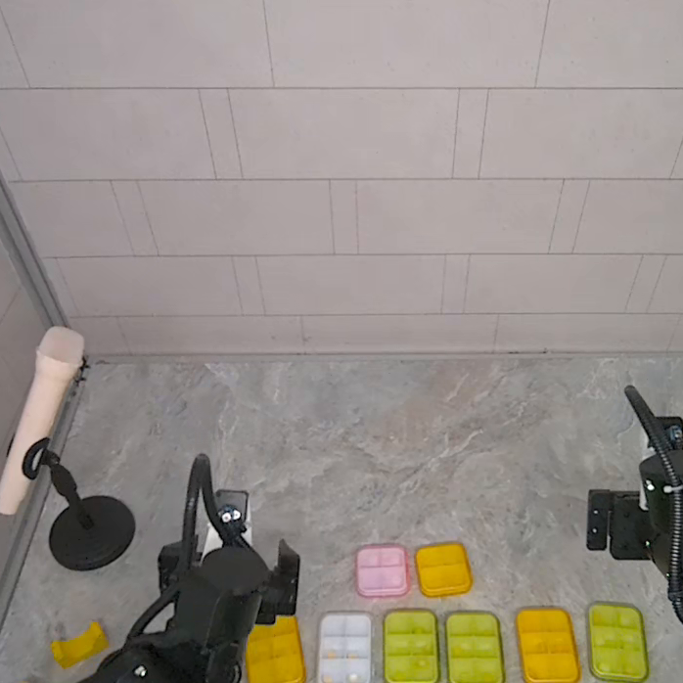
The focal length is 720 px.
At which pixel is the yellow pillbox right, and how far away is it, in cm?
(550, 658), 88.3 cm
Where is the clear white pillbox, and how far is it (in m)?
(344, 645), 0.897 m
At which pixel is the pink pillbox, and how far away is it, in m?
(382, 569), 0.956 m
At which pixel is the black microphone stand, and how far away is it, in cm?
(86, 525), 99.1 cm
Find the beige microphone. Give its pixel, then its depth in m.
(58, 359), 0.798 m
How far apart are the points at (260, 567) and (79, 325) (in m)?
0.77
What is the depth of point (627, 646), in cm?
89.2
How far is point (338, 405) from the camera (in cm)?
117.0
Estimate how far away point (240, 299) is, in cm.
117.4
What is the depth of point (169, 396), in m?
1.17
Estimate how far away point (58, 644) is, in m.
0.87
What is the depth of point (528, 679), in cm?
86.9
